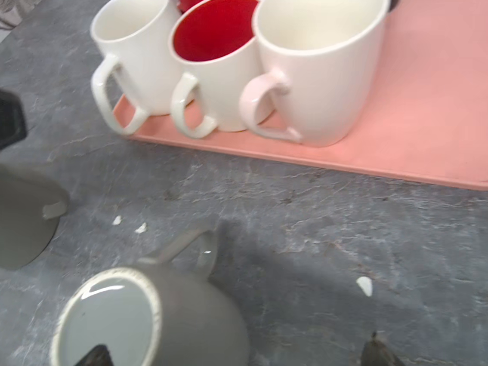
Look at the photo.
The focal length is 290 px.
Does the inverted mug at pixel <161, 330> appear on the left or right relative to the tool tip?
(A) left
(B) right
(A)
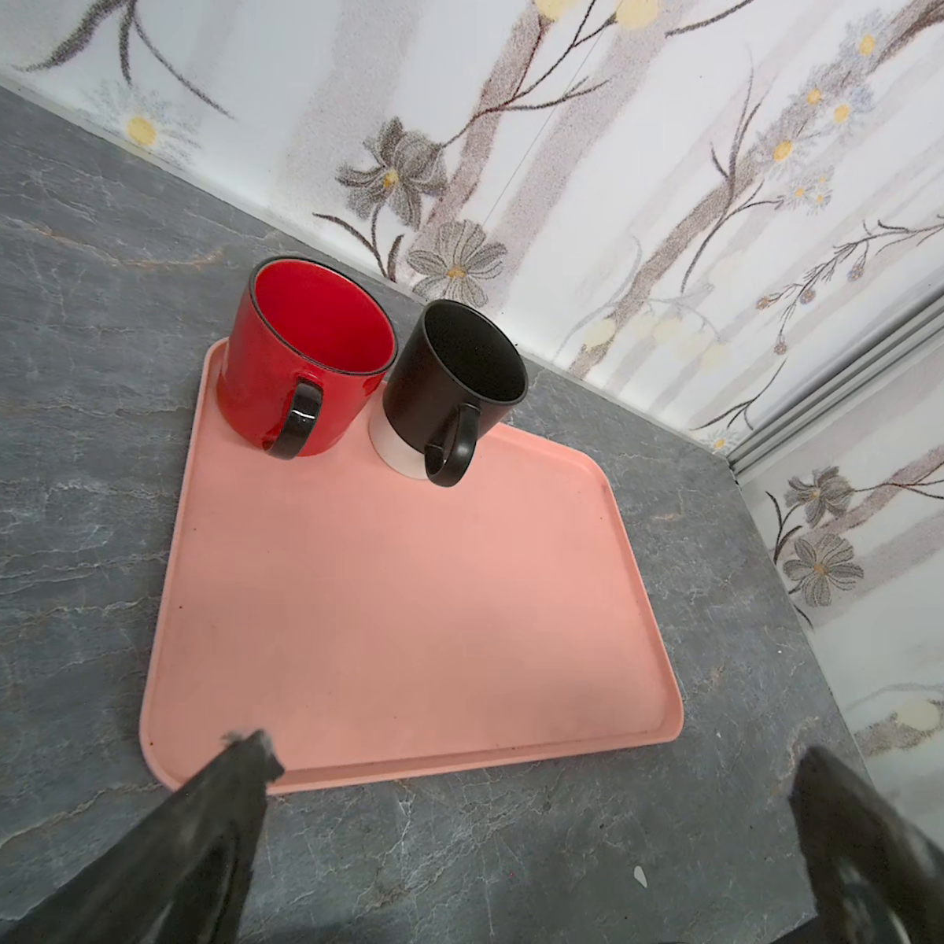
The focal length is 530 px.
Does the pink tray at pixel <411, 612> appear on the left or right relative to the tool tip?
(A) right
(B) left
(B)
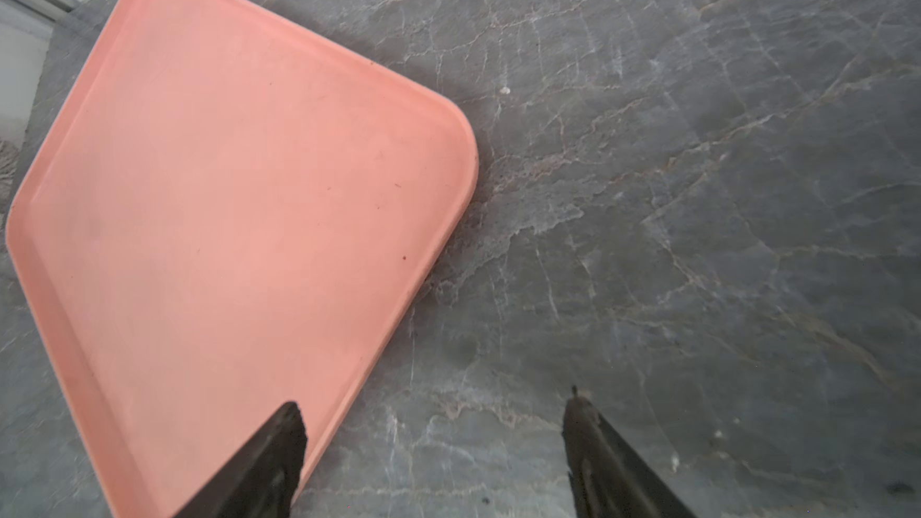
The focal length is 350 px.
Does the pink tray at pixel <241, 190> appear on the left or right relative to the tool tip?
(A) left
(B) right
(A)
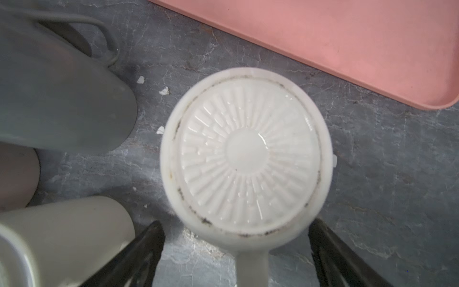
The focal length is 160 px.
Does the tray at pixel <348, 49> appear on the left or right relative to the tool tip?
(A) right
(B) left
(A)
